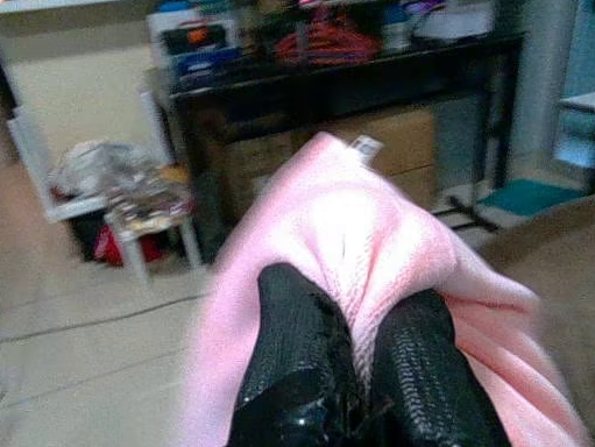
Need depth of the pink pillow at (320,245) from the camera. Its depth is about 8.9 centimeters.
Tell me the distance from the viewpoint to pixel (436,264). It's 8.6 centimeters away.
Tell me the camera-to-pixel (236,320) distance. It's about 10.0 centimeters away.
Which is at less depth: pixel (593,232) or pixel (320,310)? The nearer one is pixel (320,310).
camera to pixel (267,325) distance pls Close to 7.2 centimeters.
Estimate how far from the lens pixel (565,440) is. Somewhere near 11.1 centimeters.
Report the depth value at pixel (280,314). It's roughly 7.2 centimeters from the lens.
